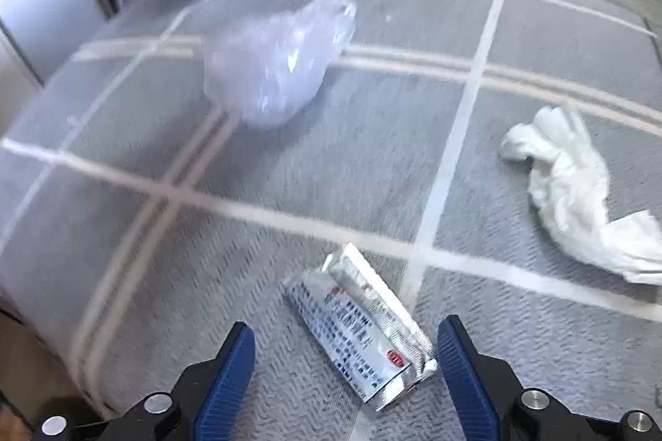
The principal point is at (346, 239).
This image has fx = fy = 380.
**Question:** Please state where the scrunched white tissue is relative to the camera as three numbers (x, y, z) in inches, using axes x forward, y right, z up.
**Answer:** [5.1, 3.7, 0.6]

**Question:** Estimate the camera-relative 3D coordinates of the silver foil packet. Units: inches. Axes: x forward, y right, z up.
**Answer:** [4.8, 0.2, -1.2]

